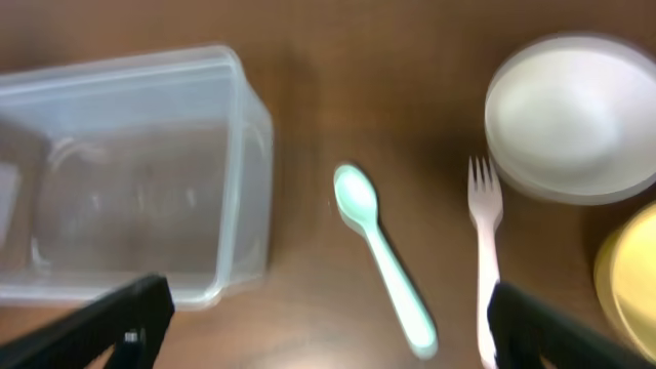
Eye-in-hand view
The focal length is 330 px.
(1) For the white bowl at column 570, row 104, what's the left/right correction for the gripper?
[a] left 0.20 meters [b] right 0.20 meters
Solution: [b]
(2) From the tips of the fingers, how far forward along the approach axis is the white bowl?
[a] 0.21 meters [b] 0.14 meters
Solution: [a]
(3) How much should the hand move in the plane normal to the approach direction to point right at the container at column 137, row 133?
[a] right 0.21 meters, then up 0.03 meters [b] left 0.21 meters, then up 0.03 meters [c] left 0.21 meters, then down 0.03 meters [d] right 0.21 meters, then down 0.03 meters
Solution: [c]
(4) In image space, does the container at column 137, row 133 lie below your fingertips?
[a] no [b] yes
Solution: [a]
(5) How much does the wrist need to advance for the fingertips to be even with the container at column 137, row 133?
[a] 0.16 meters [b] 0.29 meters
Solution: [b]
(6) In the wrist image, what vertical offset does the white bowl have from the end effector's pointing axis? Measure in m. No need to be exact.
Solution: up 0.02 meters
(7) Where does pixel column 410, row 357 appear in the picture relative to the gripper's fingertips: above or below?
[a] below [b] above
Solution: [a]
